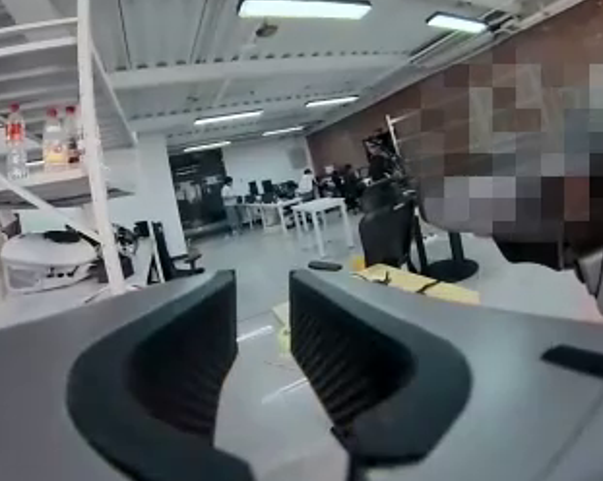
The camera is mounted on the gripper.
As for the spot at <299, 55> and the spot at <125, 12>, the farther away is the spot at <299, 55>.
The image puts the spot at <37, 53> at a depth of 0.55 metres.
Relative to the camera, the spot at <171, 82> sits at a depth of 2.78 metres.
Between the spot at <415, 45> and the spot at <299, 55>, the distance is 2.12 metres.
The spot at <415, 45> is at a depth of 3.92 metres.
